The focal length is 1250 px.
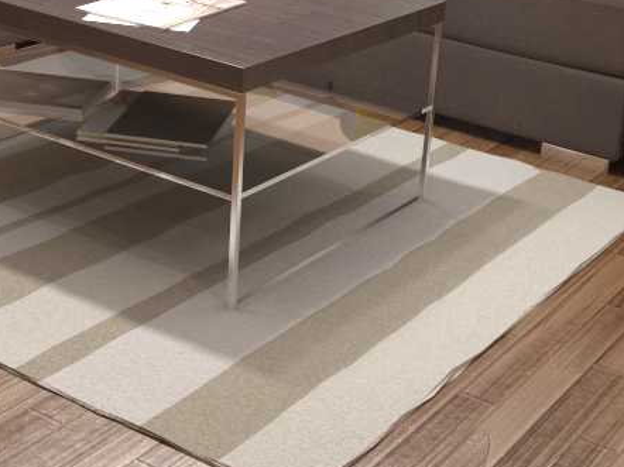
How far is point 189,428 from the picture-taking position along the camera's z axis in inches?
91.6

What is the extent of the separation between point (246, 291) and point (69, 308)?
0.39 meters

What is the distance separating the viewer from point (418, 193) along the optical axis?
3.39 m

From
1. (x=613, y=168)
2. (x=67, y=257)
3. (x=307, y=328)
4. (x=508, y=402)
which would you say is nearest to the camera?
(x=508, y=402)

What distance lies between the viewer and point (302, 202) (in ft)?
10.9

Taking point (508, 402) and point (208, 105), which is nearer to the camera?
point (508, 402)

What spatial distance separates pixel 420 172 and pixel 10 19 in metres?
1.27

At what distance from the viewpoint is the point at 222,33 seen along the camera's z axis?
9.00ft

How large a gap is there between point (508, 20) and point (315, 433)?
5.82 feet

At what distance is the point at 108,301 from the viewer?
2.75 meters

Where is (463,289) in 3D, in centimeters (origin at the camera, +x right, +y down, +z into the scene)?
(35, 13, 290)

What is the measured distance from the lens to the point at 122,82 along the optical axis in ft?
10.8

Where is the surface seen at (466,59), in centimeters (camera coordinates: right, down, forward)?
(47, -53, 381)

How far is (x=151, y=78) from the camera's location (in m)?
3.35

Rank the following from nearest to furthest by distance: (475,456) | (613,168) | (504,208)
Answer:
(475,456) < (504,208) < (613,168)

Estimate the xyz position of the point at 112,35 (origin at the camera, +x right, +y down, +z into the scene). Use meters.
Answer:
(-0.43, -0.42, 2.70)

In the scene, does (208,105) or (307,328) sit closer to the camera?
(307,328)

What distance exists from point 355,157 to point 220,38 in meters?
1.03

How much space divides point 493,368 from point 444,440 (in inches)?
11.9

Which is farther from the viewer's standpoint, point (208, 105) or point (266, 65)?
point (208, 105)

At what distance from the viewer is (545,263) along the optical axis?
307cm

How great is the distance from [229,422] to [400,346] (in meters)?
0.47

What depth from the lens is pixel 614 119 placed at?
11.8ft
